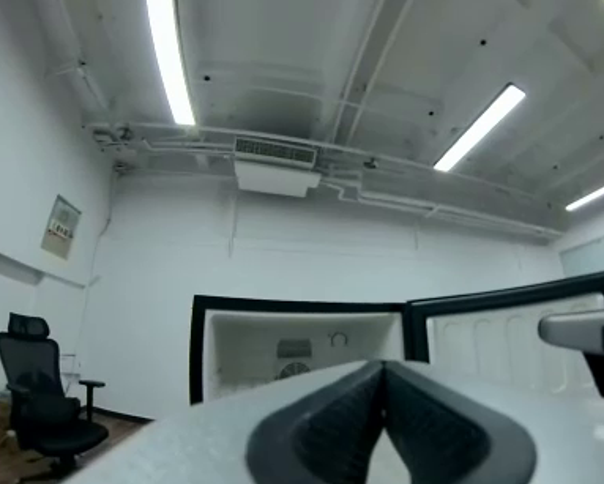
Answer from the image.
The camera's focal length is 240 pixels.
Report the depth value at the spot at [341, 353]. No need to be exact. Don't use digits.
sixty-two centimetres
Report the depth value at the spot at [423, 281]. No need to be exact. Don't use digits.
three hundred twelve centimetres
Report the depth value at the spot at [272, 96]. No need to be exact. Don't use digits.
two hundred forty-eight centimetres
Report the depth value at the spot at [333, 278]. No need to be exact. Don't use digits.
three hundred five centimetres
